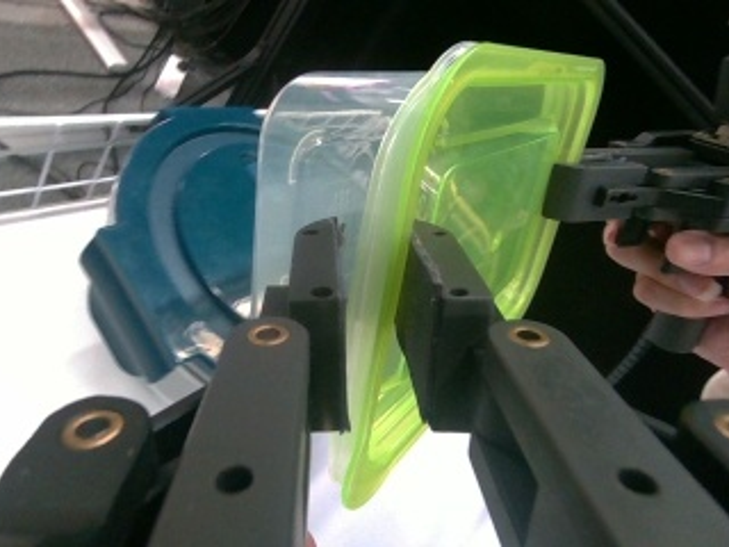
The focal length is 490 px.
please estimate depth for pixel (684, 101)
Roughly is fine.
Answer: Around 1.2 m
what depth is pixel (283, 53) at
Roughly is fine.
Answer: Around 1.3 m
dist pixel (283, 53) to pixel (684, 101)? Roughly is fine.
Answer: Around 1.0 m
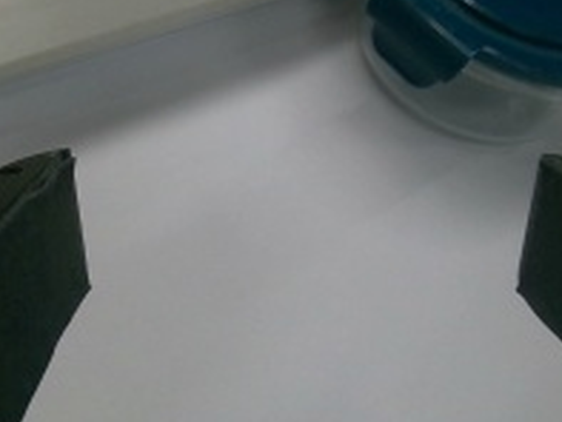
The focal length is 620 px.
please estimate depth for pixel (500, 278)
Roughly is fine.
Answer: Around 0.3 m
what depth is pixel (437, 258) at
Roughly is fine.
Answer: Around 0.3 m
dist pixel (480, 7) to pixel (437, 258)? Roughly is fine.
Answer: Around 0.1 m
